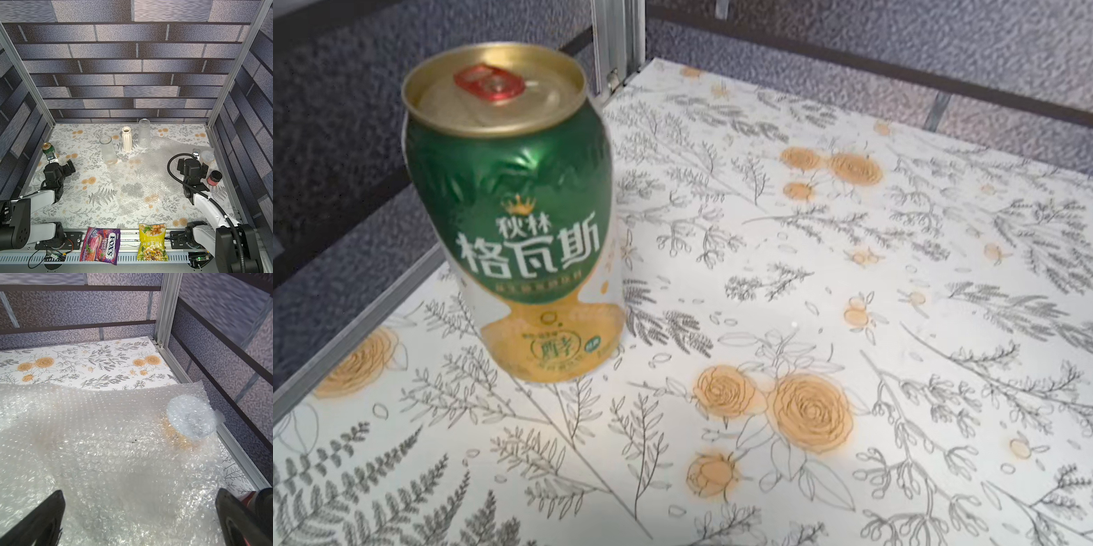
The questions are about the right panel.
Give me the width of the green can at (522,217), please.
5.9 cm.
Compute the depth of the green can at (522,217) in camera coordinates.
14.1 cm.
